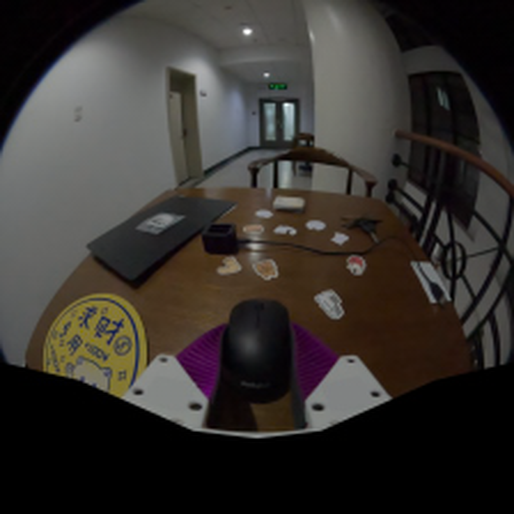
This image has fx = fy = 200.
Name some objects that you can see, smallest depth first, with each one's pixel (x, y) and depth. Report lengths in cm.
1. paper sticker: [329, 301]; 23.1 cm
2. paper sticker: [267, 269]; 28.3 cm
3. paper sticker: [356, 265]; 28.3 cm
4. paper sticker: [230, 265]; 29.3 cm
5. small black box: [219, 239]; 30.4 cm
6. black laptop: [138, 246]; 31.9 cm
7. paper sticker: [338, 237]; 34.8 cm
8. paper sticker: [287, 230]; 37.0 cm
9. paper sticker: [317, 226]; 38.2 cm
10. paper sticker: [157, 223]; 39.1 cm
11. wooden chair: [310, 154]; 106.6 cm
12. wooden chair: [308, 138]; 344.0 cm

